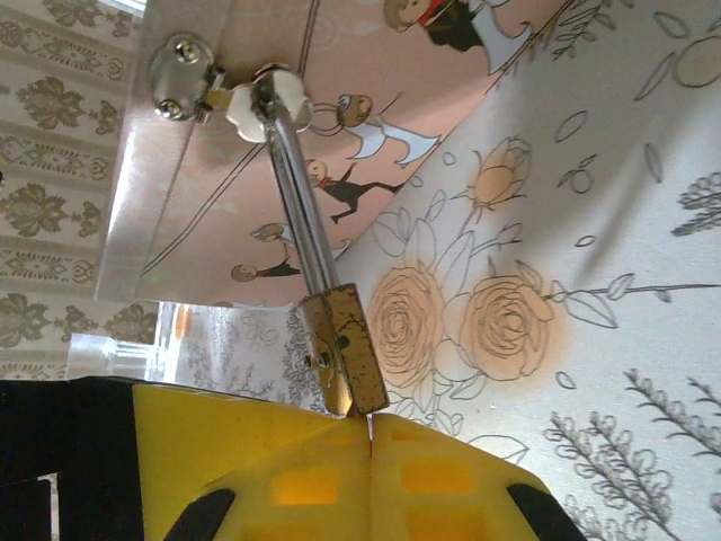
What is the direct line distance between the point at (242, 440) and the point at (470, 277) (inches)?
3 inches
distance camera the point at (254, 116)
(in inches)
4 inches
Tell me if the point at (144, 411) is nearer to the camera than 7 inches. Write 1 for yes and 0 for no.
1
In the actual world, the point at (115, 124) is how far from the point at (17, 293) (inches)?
10 inches
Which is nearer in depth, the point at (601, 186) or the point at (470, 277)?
the point at (601, 186)
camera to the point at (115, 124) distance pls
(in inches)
24 inches
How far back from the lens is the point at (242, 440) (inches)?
4 inches
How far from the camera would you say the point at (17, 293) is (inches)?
22 inches
